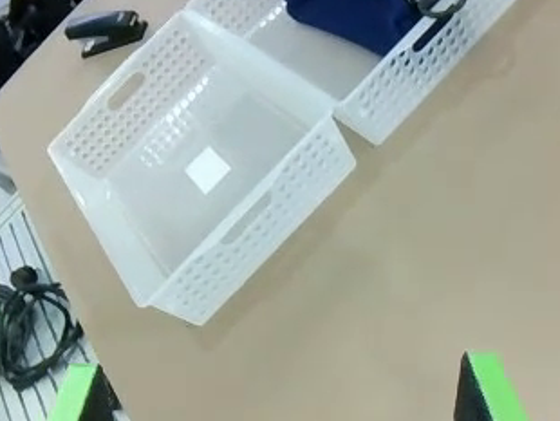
Of the point at [466, 318] and the point at [76, 275], the one sitting further away is the point at [76, 275].
Of the point at [374, 389] and the point at [33, 141], the one sitting further away is the point at [33, 141].
Of the point at [438, 286] and the point at [266, 248], the one sitting further away is the point at [266, 248].
The camera depth at the point at [429, 143] is 52.3 centimetres.
The distance separating the point at [266, 248] and the point at [438, 286] is roughly 15.0 centimetres.
